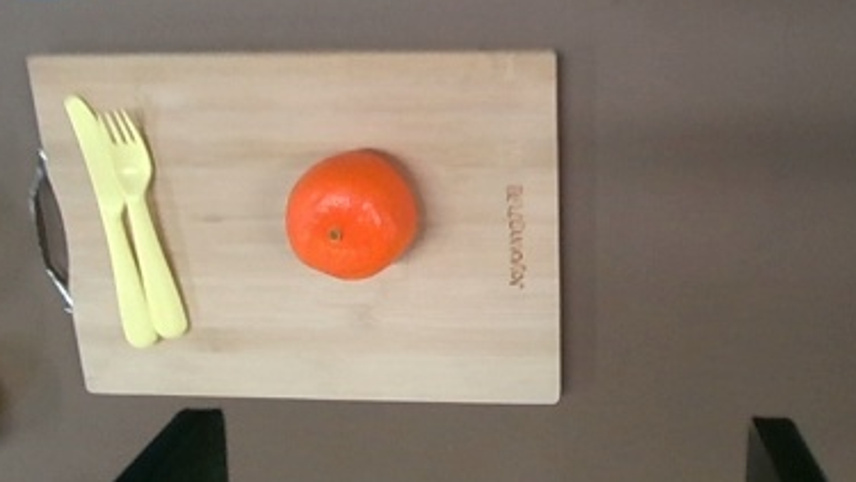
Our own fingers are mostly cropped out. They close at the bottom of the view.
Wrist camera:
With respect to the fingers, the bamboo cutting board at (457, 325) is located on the left.
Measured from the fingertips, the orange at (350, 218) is 35.5 cm away.
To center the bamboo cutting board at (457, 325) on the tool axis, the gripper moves 4.7 cm left and 10.2 cm down.
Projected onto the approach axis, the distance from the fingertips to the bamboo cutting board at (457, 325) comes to 41.2 cm.
